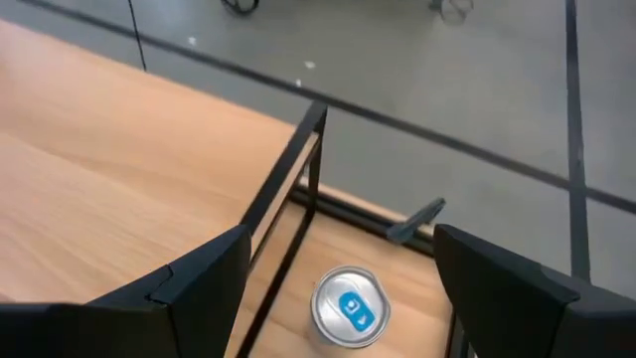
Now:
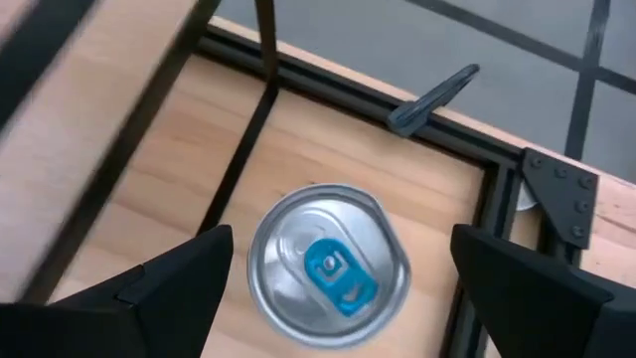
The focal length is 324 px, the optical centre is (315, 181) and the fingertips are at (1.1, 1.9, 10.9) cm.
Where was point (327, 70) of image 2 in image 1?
[346, 202]
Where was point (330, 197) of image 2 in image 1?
[350, 272]
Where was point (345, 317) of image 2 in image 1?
[359, 332]
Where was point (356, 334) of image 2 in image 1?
[365, 341]
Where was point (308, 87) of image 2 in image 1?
[334, 211]
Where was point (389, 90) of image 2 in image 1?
[388, 216]
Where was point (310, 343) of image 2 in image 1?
[343, 345]
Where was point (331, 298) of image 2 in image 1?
[352, 322]
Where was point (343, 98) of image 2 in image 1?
[357, 220]
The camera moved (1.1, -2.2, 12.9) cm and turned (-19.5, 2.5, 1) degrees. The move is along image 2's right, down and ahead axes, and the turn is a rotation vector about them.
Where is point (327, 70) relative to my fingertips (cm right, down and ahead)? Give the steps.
Match in image 1: (346, 202)
Lens distortion: small
Without the rotation = (346, 202) rotated by (19.5, -2.5, -1) degrees = (332, 89)
Shift in y = 89 - 70 = 19 px
Pixels from centre = 89 - 181 = -92 px
Depth = (focal length · move down - pixels from centre · move ahead) / shift = (324 · (-2.2) - (-92) · 12.9) / 19 = (-712.8 - (-1186.8)) / 19 = 474 / 19 = 24.9 cm
Right of the camera = (x - centre x) · depth / focal length = (327 - 315) · 24.9 / 324 = 0.9 cm
Down from the camera = (y - centre y) · depth / focal length = (70 - 181) · 24.9 / 324 = -8.5 cm
From the fingertips = (right, down, depth) - fingertips = (0.9, -8.5, 24.9) - (1.1, 1.9, 10.9) = (-0.2, -10.4, 14.0) cm
Is that point where the fingertips would close? no
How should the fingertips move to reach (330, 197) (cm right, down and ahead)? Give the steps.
Match in image 1: (350, 272)
Lens distortion: small
Without the rotation = (350, 272) rotated by (19.5, -2.5, -1) degrees = (335, 159)
Shift in y = 159 - 197 = -38 px
Pixels from centre = 159 - 181 = -22 px
Depth = (focal length · move down - pixels from centre · move ahead) / shift = (324 · (-2.2) - (-22) · 12.9) / (-38) = (-712.8 - (-283.8)) / (-38) = -429 / (-38) = 11.3 cm
Right of the camera = (x - centre x) · depth / focal length = (330 - 315) · 11.3 / 324 = 0.5 cm
Down from the camera = (y - centre y) · depth / focal length = (197 - 181) · 11.3 / 324 = 0.6 cm
From the fingertips = (right, down, depth) - fingertips = (0.5, 0.6, 11.3) - (1.1, 1.9, 10.9) = (-0.6, -1.3, 0.4) cm
Is that point where the fingertips would close? maybe
